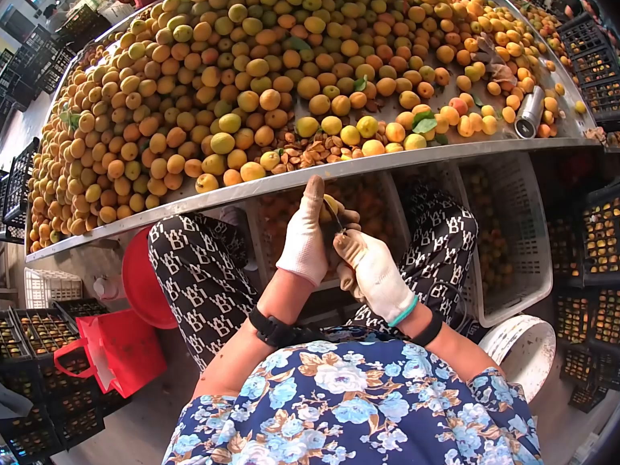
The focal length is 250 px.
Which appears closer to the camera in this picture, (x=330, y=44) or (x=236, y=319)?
(x=236, y=319)

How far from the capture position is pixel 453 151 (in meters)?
0.377

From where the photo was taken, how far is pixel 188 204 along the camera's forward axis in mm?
393

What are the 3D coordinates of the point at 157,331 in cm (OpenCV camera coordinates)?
(-56.9, 38.0, 75.2)

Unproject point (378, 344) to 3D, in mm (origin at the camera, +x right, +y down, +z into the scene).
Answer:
(90, 145, 289)

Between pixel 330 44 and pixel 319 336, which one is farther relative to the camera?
pixel 330 44

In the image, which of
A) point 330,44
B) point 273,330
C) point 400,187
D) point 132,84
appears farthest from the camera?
point 400,187

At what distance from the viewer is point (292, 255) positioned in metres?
0.307

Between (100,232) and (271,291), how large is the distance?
0.423 meters

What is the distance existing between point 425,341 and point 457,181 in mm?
466

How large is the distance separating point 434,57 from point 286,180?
0.554 m

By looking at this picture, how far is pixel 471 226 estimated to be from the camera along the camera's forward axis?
40.0 cm

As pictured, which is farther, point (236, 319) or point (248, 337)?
point (236, 319)

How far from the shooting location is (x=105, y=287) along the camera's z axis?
595 mm

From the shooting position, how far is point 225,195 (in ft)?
1.279

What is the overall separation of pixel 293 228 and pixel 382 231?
374mm

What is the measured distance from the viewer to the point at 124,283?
22.50 inches

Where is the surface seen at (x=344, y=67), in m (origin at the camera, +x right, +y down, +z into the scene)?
(0.078, -0.346, 0.435)

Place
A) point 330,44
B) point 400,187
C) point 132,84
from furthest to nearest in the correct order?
1. point 400,187
2. point 330,44
3. point 132,84

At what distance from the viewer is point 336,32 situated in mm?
406

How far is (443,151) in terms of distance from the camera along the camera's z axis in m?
0.378

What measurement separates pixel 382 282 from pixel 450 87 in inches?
20.63

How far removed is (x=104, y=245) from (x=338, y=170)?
107.7 centimetres
